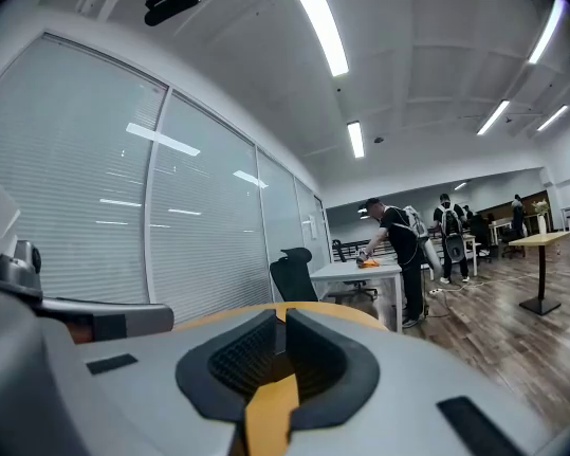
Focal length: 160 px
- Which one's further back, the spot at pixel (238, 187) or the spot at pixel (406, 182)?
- The spot at pixel (406, 182).
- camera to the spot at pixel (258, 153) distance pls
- 1.75 meters.
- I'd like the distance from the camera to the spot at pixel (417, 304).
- 1.29 meters.
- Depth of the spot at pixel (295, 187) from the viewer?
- 2.64 meters.
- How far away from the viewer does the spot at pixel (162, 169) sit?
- 0.75 meters.
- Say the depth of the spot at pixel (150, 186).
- 0.68 meters.
